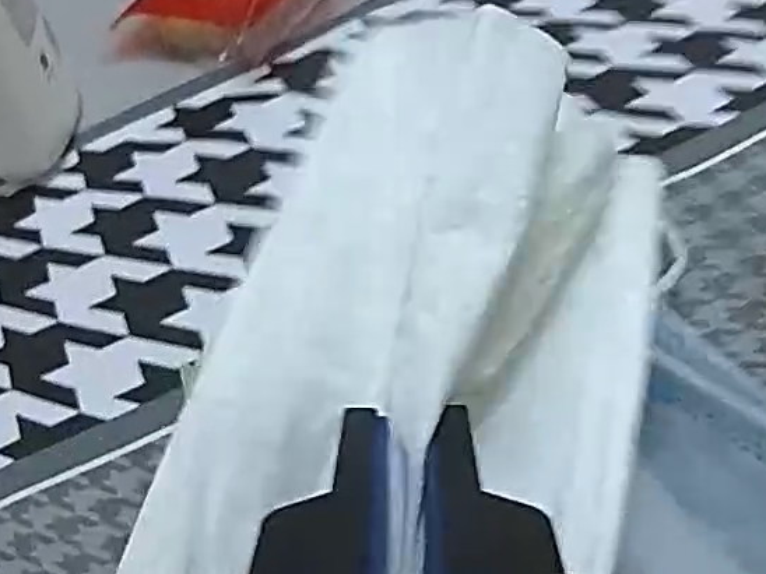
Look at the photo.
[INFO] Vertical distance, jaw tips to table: 1.8 inches
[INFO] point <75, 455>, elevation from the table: 0.0 inches
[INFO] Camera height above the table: 6.3 inches
